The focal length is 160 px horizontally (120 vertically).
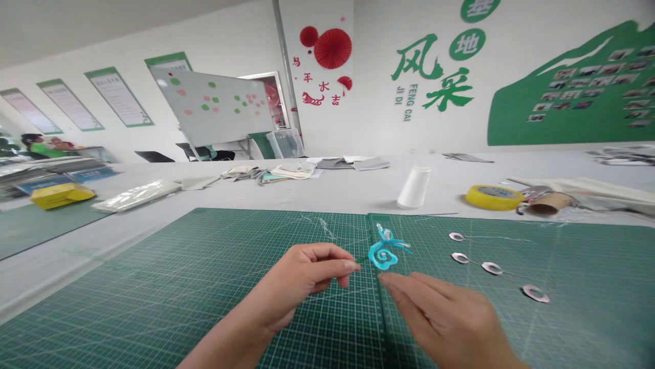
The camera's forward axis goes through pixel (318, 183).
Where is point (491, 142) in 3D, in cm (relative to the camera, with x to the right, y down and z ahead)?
(325.3, -101.5, 297.5)

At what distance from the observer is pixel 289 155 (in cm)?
259.2

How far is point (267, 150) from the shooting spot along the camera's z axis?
2.526 m

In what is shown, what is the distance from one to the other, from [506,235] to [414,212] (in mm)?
192

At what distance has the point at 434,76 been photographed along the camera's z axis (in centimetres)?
217.8

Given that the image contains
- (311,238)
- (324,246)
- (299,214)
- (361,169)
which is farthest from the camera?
(361,169)

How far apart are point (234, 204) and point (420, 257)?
62.0 cm

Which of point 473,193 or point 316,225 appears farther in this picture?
point 473,193

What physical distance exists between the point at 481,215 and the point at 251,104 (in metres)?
3.013

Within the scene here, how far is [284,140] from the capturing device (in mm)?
2486

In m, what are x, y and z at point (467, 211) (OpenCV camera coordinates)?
(0.433, 0.107, 0.459)

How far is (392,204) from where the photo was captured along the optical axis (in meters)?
0.519

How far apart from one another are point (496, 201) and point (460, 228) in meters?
0.201

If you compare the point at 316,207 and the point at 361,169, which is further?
the point at 361,169

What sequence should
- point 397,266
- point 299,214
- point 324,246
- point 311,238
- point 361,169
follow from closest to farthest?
point 324,246 → point 397,266 → point 311,238 → point 299,214 → point 361,169

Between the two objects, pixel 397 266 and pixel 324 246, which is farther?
pixel 397 266

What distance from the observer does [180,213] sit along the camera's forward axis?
59.6 centimetres

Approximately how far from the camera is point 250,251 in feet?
1.232

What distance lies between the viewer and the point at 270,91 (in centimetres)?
262.5

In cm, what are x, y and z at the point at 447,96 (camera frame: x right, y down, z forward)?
(193.9, -172.7, 238.0)

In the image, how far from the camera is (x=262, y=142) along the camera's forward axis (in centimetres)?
246.5

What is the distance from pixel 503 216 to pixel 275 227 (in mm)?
626

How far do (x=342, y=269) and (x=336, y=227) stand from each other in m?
0.255
